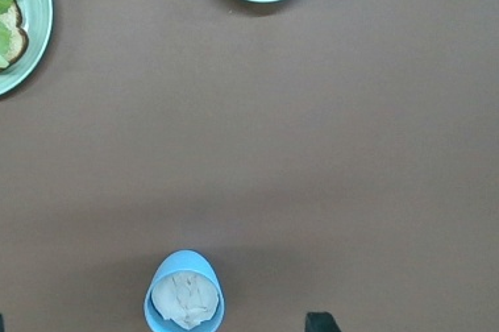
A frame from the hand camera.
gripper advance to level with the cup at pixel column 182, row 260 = 37.0 cm
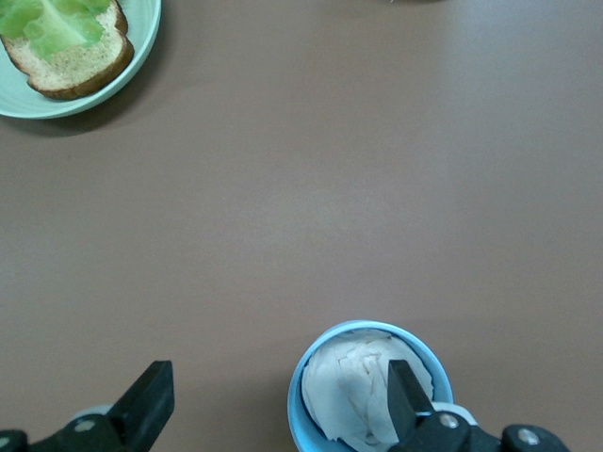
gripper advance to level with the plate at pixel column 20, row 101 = 16.4 cm
